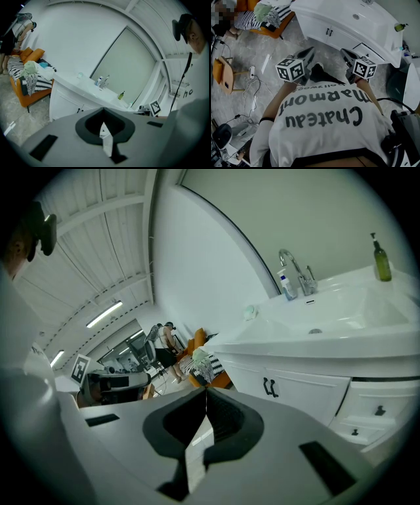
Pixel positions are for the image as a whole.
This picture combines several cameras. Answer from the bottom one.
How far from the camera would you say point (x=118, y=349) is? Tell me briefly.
Roughly 3.08 meters from the viewpoint.
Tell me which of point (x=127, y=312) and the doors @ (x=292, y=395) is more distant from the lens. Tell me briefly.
Point (x=127, y=312) lies farther out.
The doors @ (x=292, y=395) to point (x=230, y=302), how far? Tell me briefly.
It comes to 0.86 meters.
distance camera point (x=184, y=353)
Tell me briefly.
2.39 meters.
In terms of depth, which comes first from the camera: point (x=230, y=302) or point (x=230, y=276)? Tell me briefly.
Point (x=230, y=276), it seems.
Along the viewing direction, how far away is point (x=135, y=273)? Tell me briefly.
1.93 meters or so.
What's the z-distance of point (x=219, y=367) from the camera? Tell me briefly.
Maybe 1.00 meters.
